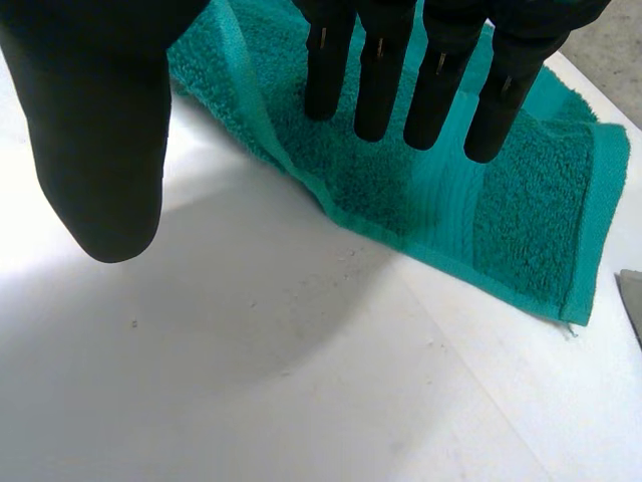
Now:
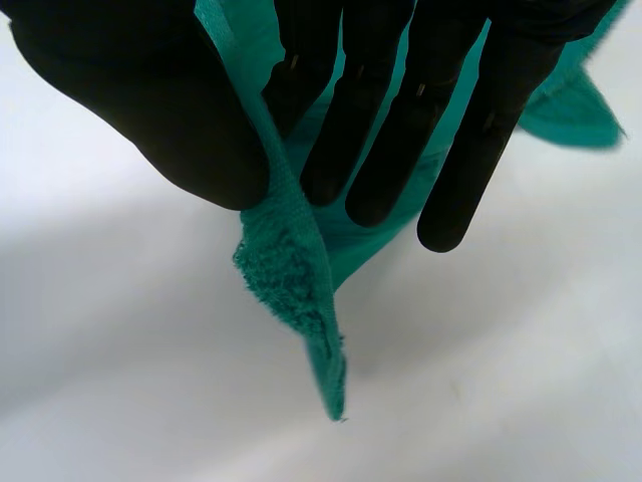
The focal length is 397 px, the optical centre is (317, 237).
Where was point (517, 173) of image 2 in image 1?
[450, 330]
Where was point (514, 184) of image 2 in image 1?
[451, 350]
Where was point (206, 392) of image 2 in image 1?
out of view
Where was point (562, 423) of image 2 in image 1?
out of view
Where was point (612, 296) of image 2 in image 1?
out of view
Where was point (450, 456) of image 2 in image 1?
out of view
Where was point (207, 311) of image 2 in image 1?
out of view
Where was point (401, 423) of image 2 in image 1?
out of view
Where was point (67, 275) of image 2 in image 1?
out of view
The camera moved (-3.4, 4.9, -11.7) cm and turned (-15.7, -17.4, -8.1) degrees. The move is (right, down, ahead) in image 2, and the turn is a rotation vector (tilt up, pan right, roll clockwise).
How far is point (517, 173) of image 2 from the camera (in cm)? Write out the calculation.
In image 1: (450, 330)
Lens distortion: small
With the camera's turn undone = (450, 330) rotated by (15.7, 17.4, 8.1) degrees = (587, 254)
Disparity in y = 254 - 173 = 81 px
Pixels from centre = 254 - 237 = 17 px
Depth = (focal length · move down - pixels from centre · move ahead) / disparity = (397 · 4.9 - 17 · (-11.7)) / 81 = (1945.3 - (-198.9)) / 81 = 2144.2 / 81 = 26.5 cm
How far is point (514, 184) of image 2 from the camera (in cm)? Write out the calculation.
In image 1: (451, 350)
Lens distortion: small
With the camera's turn undone = (451, 350) rotated by (15.7, 17.4, 8.1) degrees = (582, 275)
Disparity in y = 275 - 184 = 91 px
Pixels from centre = 275 - 237 = 38 px
Depth = (focal length · move down - pixels from centre · move ahead) / disparity = (397 · 4.9 - 38 · (-11.7)) / 91 = (1945.3 - (-444.6)) / 91 = 2389.9 / 91 = 26.3 cm
